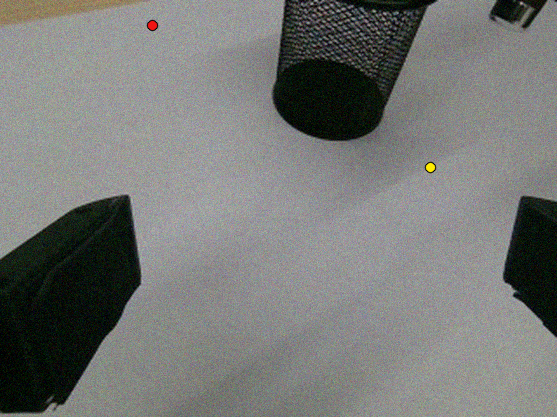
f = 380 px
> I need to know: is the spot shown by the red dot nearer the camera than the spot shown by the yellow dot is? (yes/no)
no
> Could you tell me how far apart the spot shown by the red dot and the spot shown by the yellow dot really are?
25 cm
